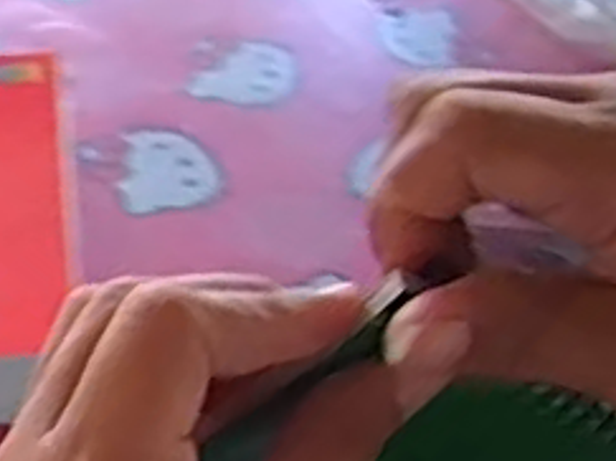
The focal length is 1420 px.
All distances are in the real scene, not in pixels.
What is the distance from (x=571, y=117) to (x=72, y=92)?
0.611m

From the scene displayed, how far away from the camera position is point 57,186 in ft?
2.386

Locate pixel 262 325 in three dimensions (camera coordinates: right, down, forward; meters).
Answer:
(-0.008, 0.017, 0.250)

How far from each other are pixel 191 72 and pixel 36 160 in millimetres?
189

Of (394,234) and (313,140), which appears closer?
(394,234)

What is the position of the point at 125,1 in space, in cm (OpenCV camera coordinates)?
(-12.4, -15.6, 96.1)

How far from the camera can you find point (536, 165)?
259 mm

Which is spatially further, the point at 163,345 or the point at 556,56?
the point at 556,56

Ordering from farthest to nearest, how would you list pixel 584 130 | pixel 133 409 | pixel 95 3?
pixel 95 3
pixel 584 130
pixel 133 409

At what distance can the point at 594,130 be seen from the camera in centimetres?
25.9

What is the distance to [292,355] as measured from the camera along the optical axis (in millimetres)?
255

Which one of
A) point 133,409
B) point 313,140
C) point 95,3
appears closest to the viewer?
point 133,409

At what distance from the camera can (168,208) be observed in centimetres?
78.4

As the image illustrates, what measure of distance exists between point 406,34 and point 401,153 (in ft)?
2.322

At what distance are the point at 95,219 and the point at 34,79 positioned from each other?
0.103 meters

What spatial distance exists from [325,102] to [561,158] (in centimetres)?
63.7

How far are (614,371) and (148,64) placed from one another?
66.4cm

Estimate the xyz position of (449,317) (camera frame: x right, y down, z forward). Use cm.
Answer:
(2.5, 1.6, 25.4)

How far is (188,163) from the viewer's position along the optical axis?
814mm

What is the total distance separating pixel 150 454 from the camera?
23.4 cm

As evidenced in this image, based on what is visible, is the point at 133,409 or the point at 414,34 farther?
the point at 414,34

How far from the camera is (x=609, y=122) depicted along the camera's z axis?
263 millimetres

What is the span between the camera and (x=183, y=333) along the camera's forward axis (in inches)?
9.32
